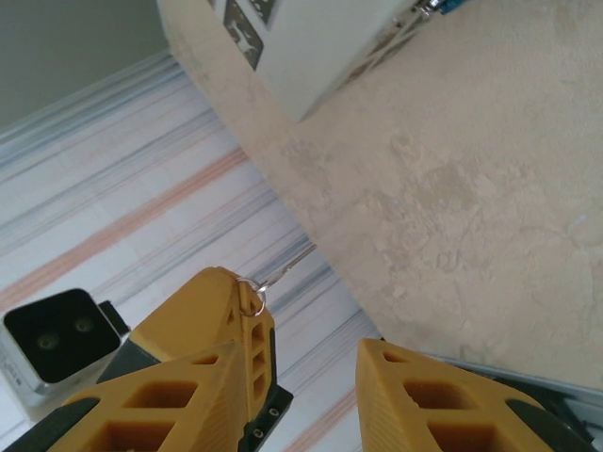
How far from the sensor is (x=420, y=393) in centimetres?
7.3

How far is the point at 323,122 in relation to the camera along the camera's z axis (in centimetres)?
40.0

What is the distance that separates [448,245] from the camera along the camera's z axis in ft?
1.126

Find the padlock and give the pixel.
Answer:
[438, 8]

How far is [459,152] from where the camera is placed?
0.871 feet

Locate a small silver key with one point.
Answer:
[287,265]

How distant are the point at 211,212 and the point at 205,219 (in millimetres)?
19

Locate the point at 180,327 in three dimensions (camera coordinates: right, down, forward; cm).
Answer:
(-4.3, 3.7, 13.2)

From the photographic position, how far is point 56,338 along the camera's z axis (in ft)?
0.576

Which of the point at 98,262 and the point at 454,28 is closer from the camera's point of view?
the point at 454,28

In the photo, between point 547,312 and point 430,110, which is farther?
point 547,312

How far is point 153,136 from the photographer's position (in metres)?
0.754

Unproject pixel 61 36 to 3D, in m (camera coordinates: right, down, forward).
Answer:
(-0.399, -0.315, 0.618)

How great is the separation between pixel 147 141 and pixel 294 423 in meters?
0.619

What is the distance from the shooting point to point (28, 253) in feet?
2.191

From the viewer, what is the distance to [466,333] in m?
0.413

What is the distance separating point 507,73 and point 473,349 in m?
0.328

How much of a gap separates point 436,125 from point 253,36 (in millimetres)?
141

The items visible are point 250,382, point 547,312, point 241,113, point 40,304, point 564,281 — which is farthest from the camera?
point 241,113
